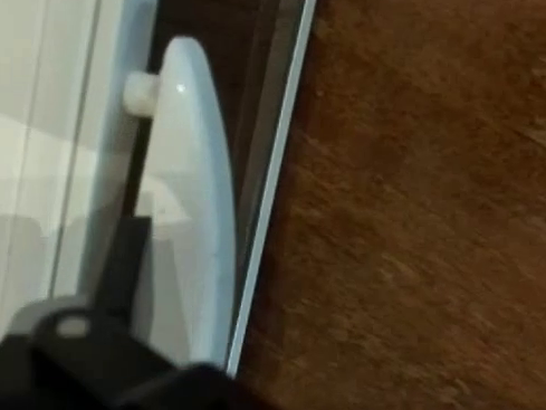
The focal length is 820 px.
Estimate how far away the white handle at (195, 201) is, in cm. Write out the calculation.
True size ~ 2.1 cm
Endpoints: (137, 205), (233, 199)
Size in the image = sqrt((233 - 137)**2 + (205 - 199)**2) = 96 px
Distance = focal length * true size / size in the image = 820 * 2.1 / 96 = 17.9 cm
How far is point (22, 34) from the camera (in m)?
0.174
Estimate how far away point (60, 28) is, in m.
0.172
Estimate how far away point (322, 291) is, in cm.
37.5
